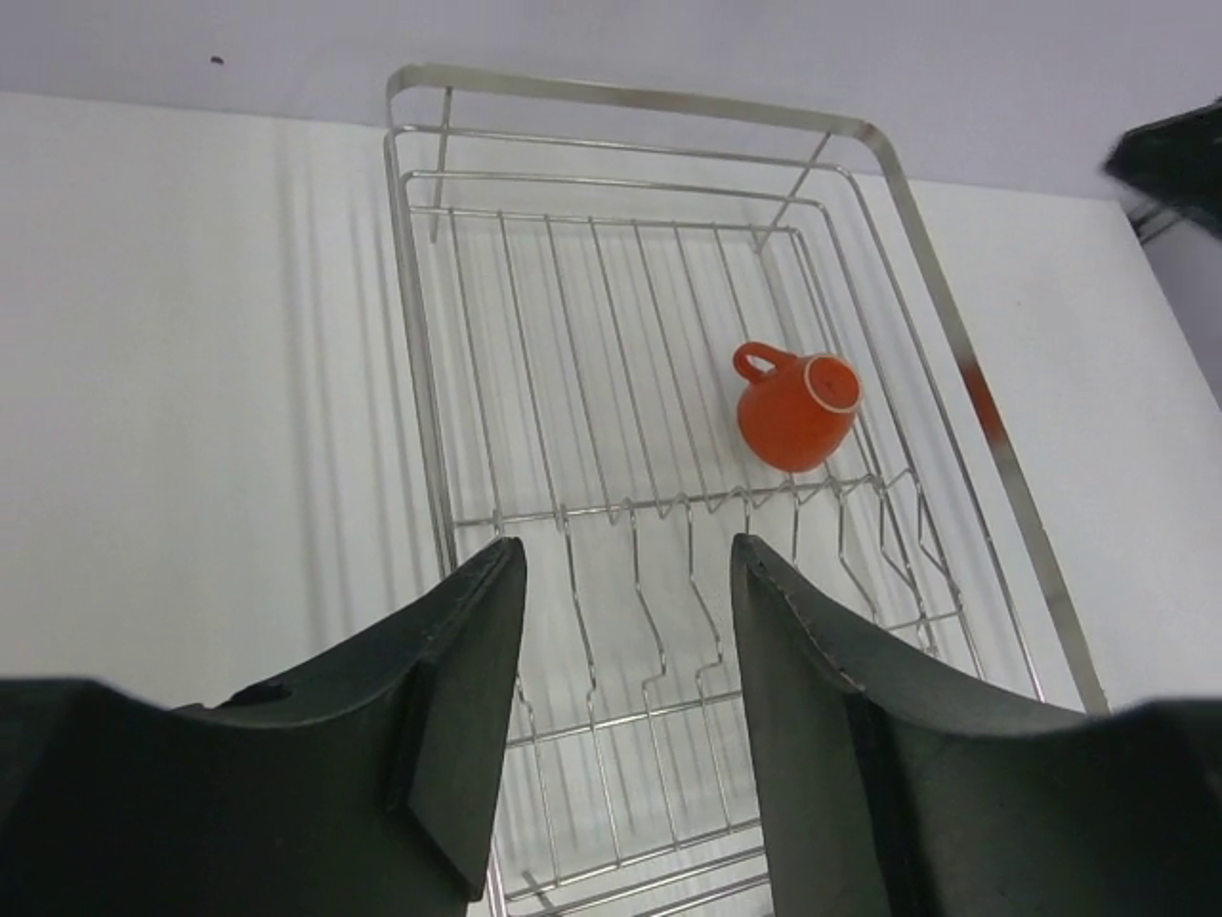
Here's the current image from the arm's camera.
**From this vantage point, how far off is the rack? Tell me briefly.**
48.6 cm.

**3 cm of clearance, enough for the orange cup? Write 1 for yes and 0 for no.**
0

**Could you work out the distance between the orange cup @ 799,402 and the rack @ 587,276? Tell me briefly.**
That's roughly 16.6 cm.

